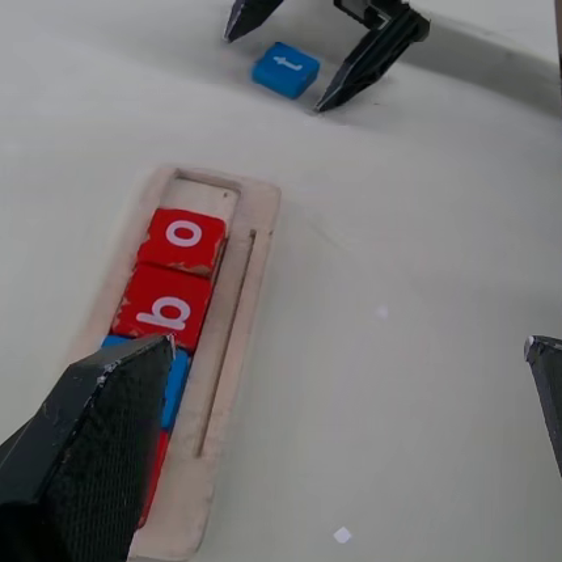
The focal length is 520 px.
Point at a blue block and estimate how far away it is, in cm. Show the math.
Position in the image: (287, 71)
Endpoints: (262, 59), (312, 83)
Span in pixels = sqrt((312 - 262)^2 + (83 - 59)^2) = 55 px
True span ≈ 3.1 cm
Distance from the camera = focal length * true span / span in pixels = 520 * 3.1 / 55 = 29.3 cm
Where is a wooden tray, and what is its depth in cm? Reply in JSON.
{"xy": [241, 202], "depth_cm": 24.2}
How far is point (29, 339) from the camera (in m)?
0.188
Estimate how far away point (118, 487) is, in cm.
7.4
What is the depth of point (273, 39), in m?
0.322
